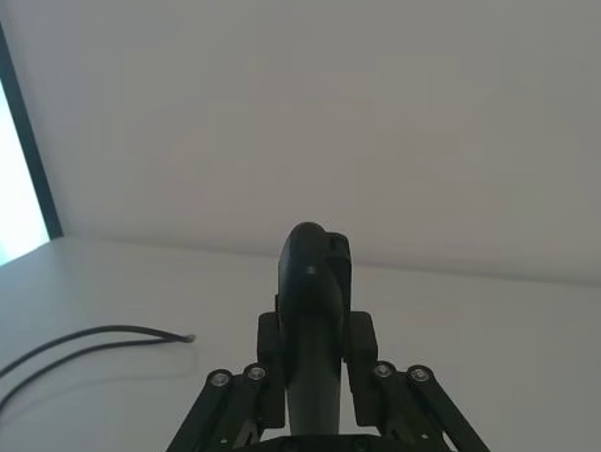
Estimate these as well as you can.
Of the two, point (433, 132) and point (417, 425), the farther is point (433, 132).
Of the two, point (328, 86) and point (427, 406), the farther is point (328, 86).
Of the two, point (121, 29) and point (449, 78), the farther is point (121, 29).
